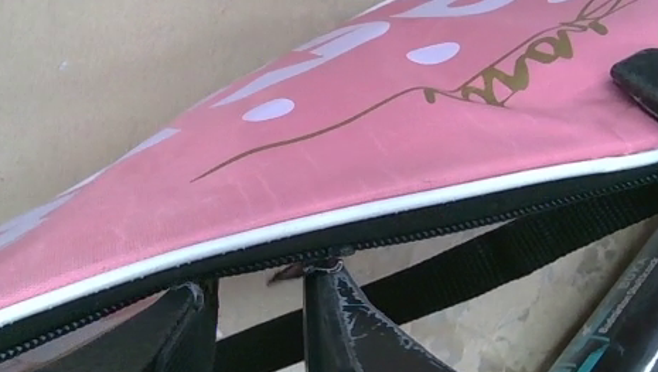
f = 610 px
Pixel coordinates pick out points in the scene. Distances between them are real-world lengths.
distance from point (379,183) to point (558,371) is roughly 26.8 centimetres
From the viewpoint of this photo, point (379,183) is 13.2 centimetres away.
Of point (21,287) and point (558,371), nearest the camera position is point (21,287).
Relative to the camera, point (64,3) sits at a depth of 29.2 centimetres.
